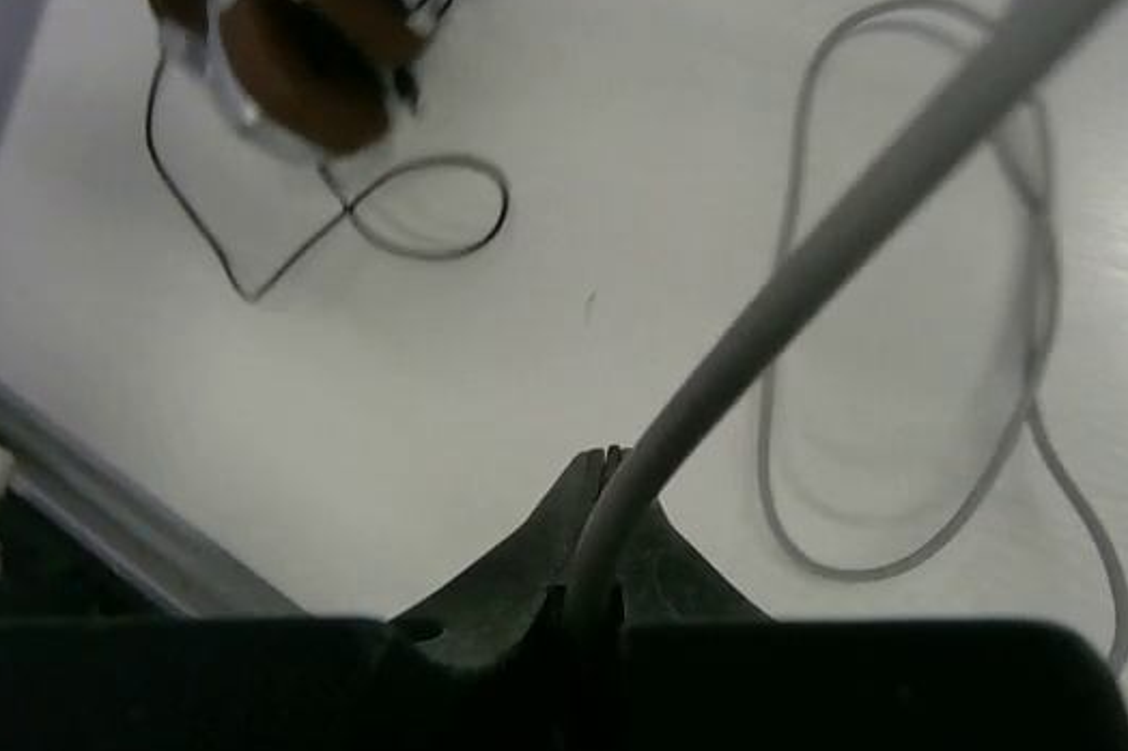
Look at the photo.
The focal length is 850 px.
The real width of the padded oblong earcup at pixel (295, 63) is roughly 5 centimeters.
The distance between the camera and the padded oblong earcup at pixel (295, 63) comes out to 35 centimeters.
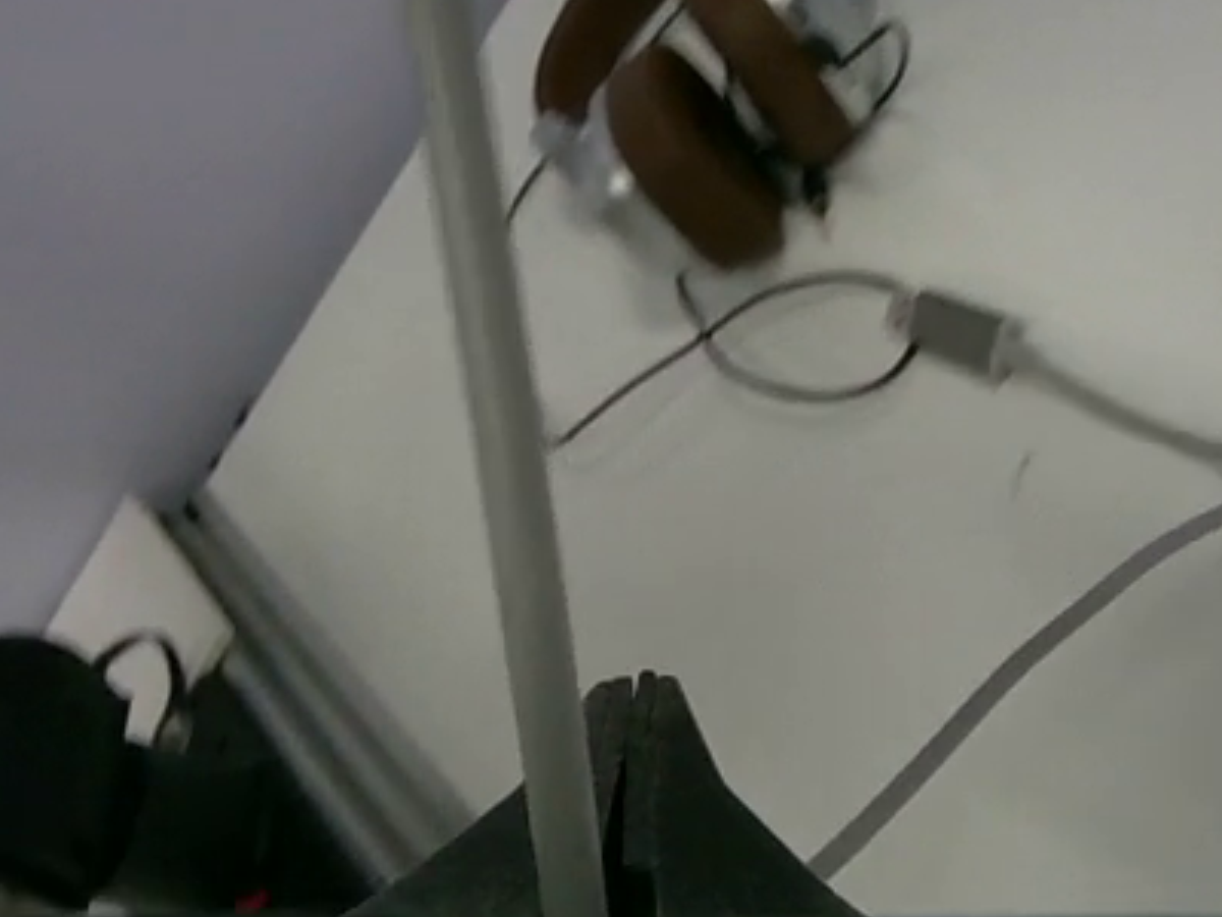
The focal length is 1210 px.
The distance between the camera and the padded oblong earcup at pixel (685, 145) comes out to 38 centimeters.
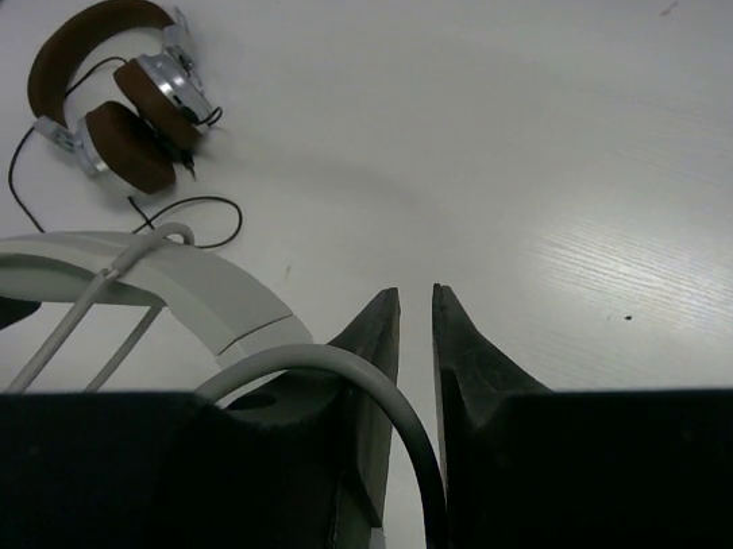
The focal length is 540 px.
The distance between the camera and the padded oblong earcup at pixel (124, 140) comes out to 40 centimeters.
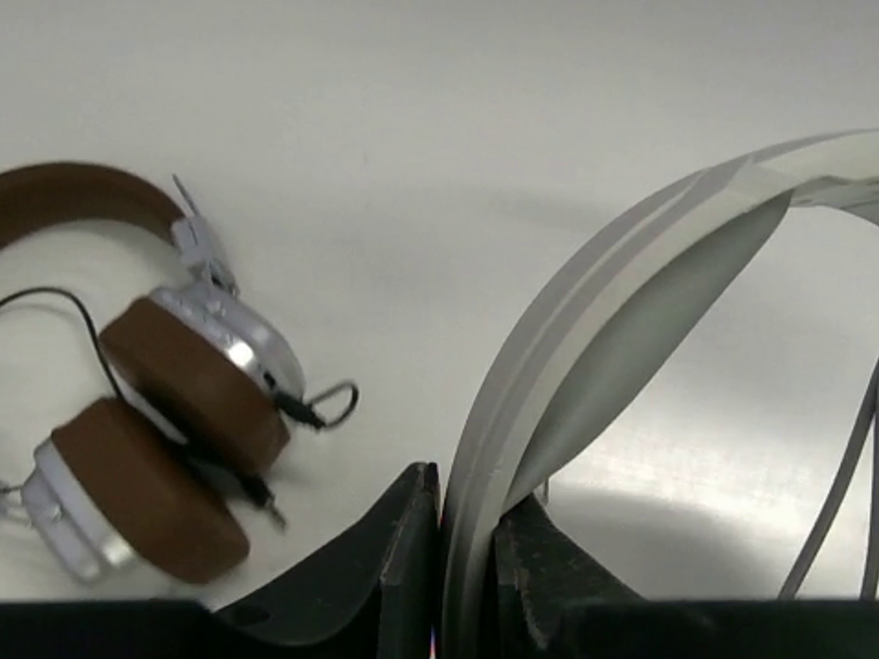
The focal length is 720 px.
The distance between the camera and the padded headband at pixel (13, 204) comes out to 31 centimeters.
